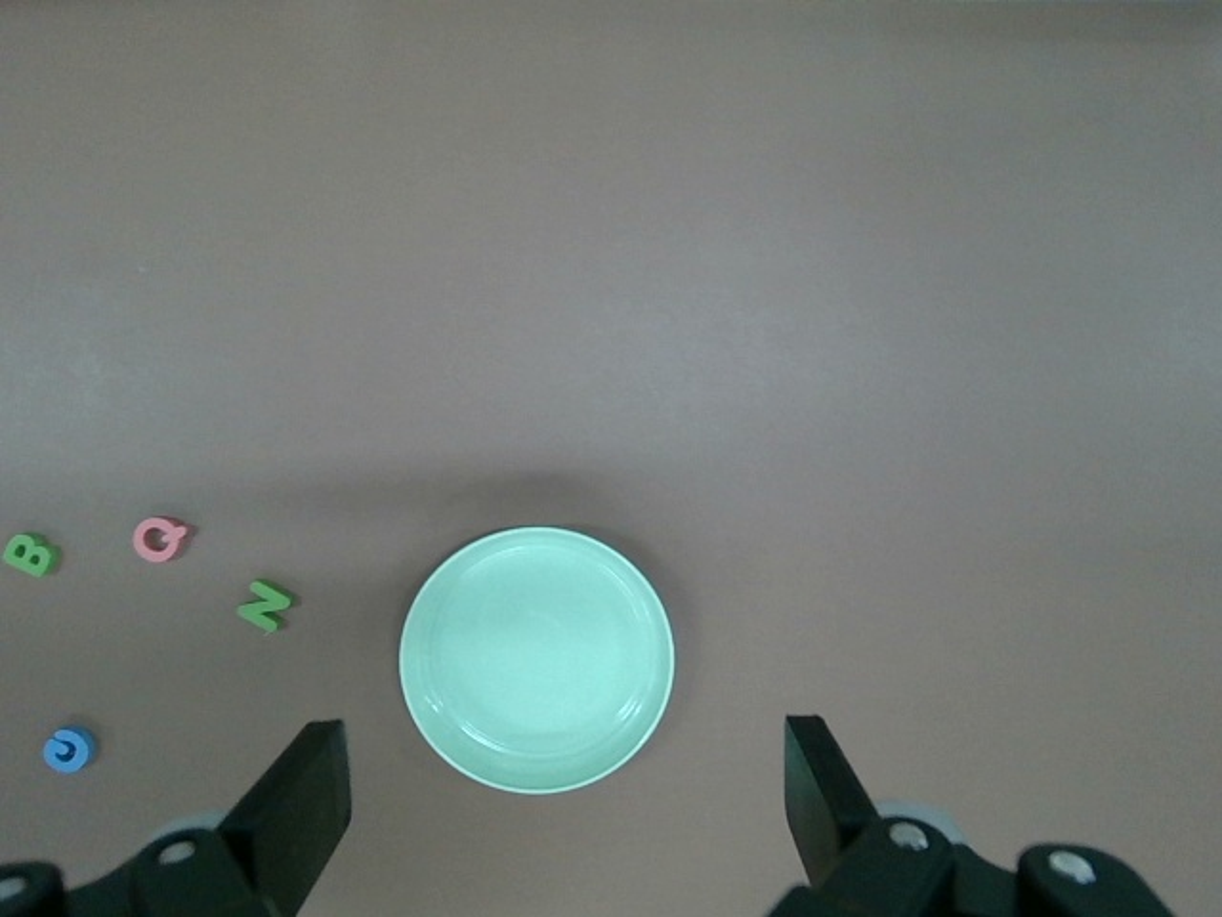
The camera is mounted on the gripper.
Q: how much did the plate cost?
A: can't tell from the photo
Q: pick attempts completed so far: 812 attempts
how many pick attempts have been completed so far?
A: 812 attempts have been completed so far.
Q: Find the true width of the mint plate near (537, 660). [centimeters] Answer in JSON.
A: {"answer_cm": 19.8}
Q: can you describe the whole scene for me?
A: a round mint green plate sits empty on a plain grayish-brown surface, with a few small colorful letters scattered to its left. two green letters, a pink one and a blue one are visible. the black gripper fingers poke in from the bottom left and bottom right.
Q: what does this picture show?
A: it shows a light green plate and some small toy letters on a plain surface, with dark gripper fingers at the bottom edge.
